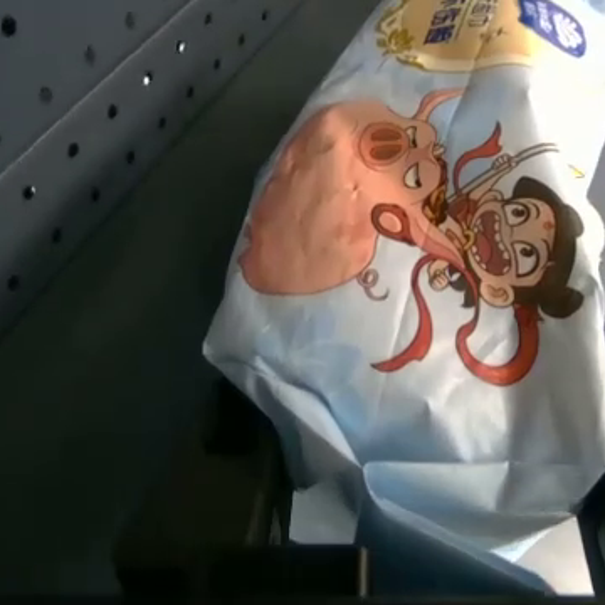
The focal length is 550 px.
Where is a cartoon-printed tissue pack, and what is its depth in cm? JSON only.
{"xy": [407, 341], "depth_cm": 8.3}
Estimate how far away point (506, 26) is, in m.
0.12
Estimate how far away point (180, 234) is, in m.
0.24
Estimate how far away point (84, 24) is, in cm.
20.4
